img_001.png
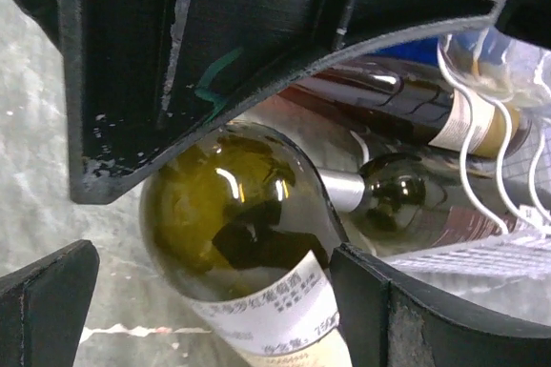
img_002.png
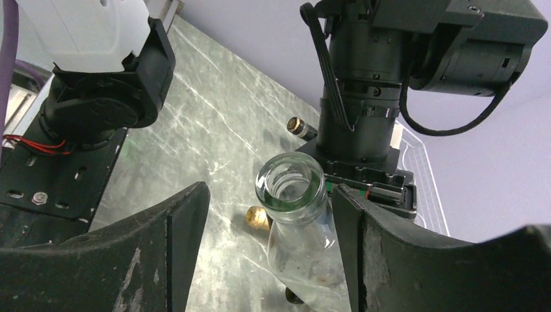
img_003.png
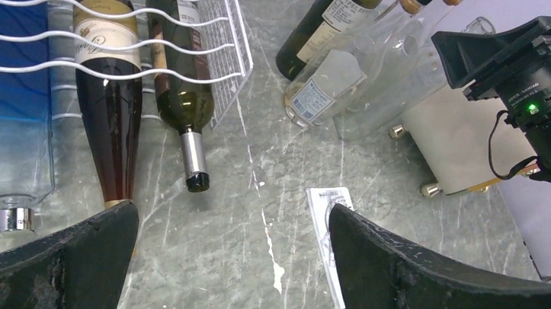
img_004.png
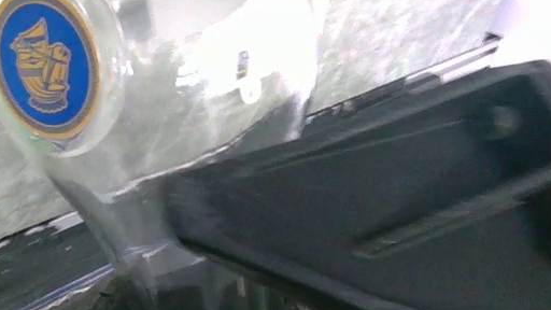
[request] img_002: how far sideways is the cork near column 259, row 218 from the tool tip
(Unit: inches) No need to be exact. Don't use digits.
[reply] One inch to the left.
